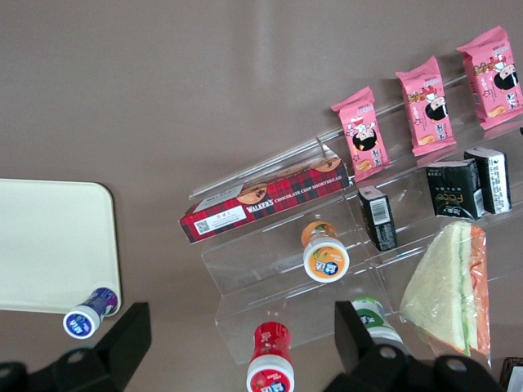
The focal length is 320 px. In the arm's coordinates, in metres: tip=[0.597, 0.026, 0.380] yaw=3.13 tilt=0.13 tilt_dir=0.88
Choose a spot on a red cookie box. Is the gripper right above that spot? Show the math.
Red cookie box: at (261, 205)
Spot straight below the gripper: (275, 189)
Error right in the picture ≈ -0.019 m
Error up in the picture ≈ -0.023 m
Picture right, in the arm's axes = (cos(yaw), sin(yaw)) = (cos(3.13), sin(3.13)) = (-1.000, 0.012)
Picture up, in the arm's axes = (-sin(yaw), cos(yaw)) = (-0.012, -1.000)
Move = error right × picture right + error up × picture up = -0.019 × (-1.000, 0.012) + (-0.023) × (-0.012, -1.000) = (0.019, 0.023) m
Target = tip + move = (0.597, 0.026) + (0.019, 0.023) = (0.616, 0.049) m
Length of the move = √(0.019² + 0.023²) = 0.030 m
Lined up (within 0.02 m)? 0.030 ≥ 0.02, so no
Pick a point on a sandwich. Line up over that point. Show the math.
Sandwich: at (453, 286)
Spot straight below the gripper: (275, 189)
Error right in the picture ≈ 0.193 m
Error up in the picture ≈ -0.085 m
Picture right, in the arm's axes = (cos(yaw), sin(yaw)) = (cos(3.13), sin(3.13)) = (-1.000, 0.012)
Picture up, in the arm's axes = (-sin(yaw), cos(yaw)) = (-0.012, -1.000)
Move = error right × picture right + error up × picture up = 0.193 × (-1.000, 0.012) + (-0.085) × (-0.012, -1.000) = (-0.192, 0.087) m
Target = tip + move = (0.597, 0.026) + (-0.192, 0.087) = (0.405, 0.113) m
Length of the move = √((-0.192)² + 0.087²) = 0.211 m
Lined up to begin with (within 0.02 m)? 0.211 ≥ 0.02, so no
